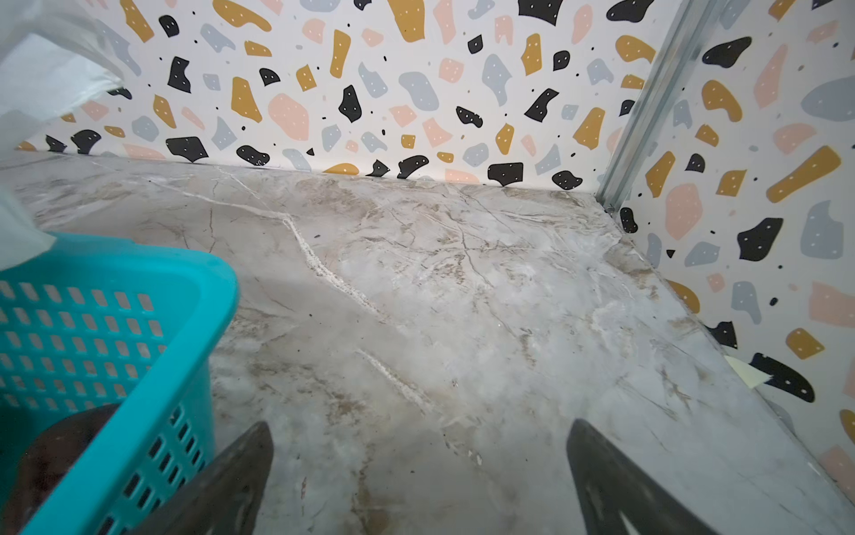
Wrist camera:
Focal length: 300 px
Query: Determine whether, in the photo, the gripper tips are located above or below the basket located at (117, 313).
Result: Below.
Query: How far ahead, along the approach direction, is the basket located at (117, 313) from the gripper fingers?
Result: Around 5.3 cm.
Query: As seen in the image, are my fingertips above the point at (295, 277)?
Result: No.
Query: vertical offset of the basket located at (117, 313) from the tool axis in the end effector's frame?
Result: 0.7 cm up.
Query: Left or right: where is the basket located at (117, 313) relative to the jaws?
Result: Left.
